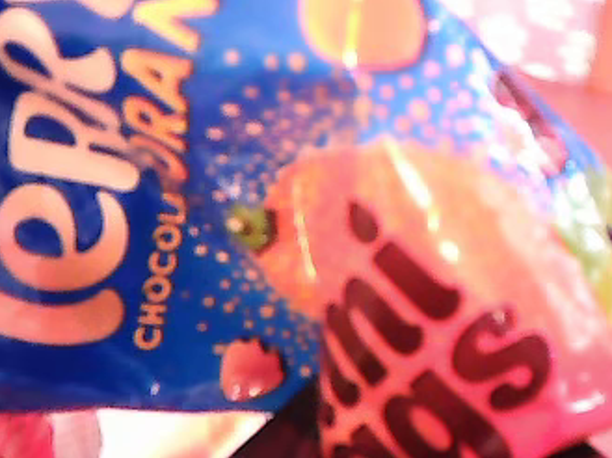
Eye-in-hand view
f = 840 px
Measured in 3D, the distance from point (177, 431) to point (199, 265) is 129 mm.
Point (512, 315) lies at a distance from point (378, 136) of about 25 mm.
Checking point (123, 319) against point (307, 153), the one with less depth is point (307, 153).
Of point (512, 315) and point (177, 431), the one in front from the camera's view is point (512, 315).
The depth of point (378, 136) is 94 mm.
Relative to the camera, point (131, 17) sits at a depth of 101 mm.
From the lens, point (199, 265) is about 119 mm away.
